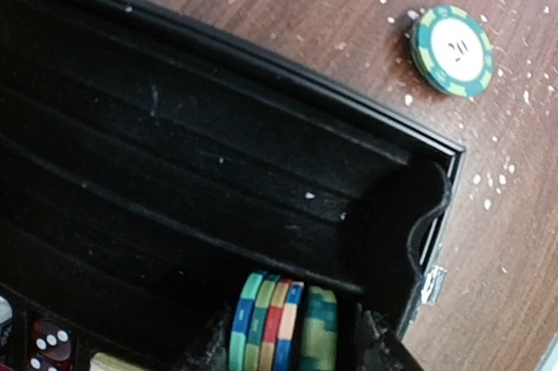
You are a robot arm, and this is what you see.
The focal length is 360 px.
the chip at <451, 53> or the black case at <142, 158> nearest fingertips: the black case
